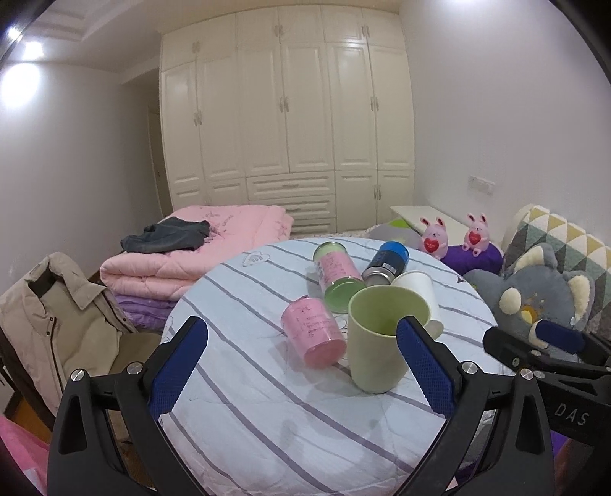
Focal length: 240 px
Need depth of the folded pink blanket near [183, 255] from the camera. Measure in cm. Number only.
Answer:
93.4
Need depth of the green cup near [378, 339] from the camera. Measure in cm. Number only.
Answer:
17.0
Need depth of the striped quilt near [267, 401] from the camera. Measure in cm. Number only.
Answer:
21.1
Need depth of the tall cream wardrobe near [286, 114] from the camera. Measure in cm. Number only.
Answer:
176.2
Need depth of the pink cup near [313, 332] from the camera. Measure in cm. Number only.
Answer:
24.2
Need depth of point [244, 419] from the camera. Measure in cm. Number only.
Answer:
18.8
